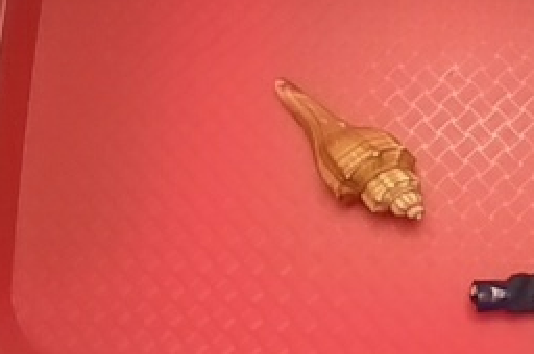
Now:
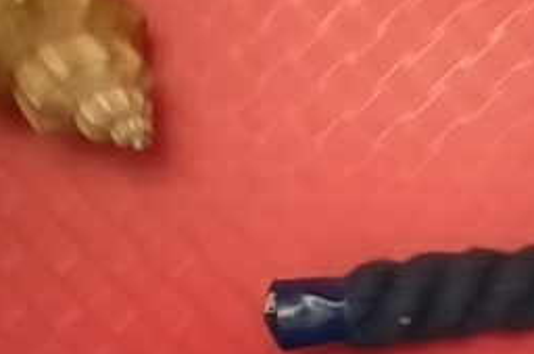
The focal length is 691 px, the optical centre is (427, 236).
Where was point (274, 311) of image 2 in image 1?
[476, 294]
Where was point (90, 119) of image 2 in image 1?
[400, 206]
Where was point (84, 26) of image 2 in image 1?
[397, 164]
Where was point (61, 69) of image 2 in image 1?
[389, 184]
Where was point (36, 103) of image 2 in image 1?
[378, 199]
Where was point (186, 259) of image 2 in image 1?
[427, 271]
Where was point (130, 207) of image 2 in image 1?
[401, 246]
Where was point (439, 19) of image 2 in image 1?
out of view
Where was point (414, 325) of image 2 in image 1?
out of view
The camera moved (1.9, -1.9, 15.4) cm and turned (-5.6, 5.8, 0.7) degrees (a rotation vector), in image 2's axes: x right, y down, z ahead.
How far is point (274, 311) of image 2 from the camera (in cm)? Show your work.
Same point in image 1: (476, 294)
Lens distortion: small
With the camera's turn undone = (476, 294) rotated by (5.6, -5.8, -0.7) degrees = (406, 226)
Parallax in x = 406 − 274 = 132 px
Pixels from centre = 406 − 427 = -21 px
Depth = (focal length × move right − pixels from centre × move ahead) / parallax = (691 × 1.9 − (-21) × 15.4) / 132 = (1312.9 − (-323.4)) / 132 = 1636.3 / 132 = 12.4 cm
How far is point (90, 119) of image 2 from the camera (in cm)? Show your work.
Same point in image 1: (400, 206)
Lens distortion: too large to triangulate
Estimated depth ≈ 11.6 cm
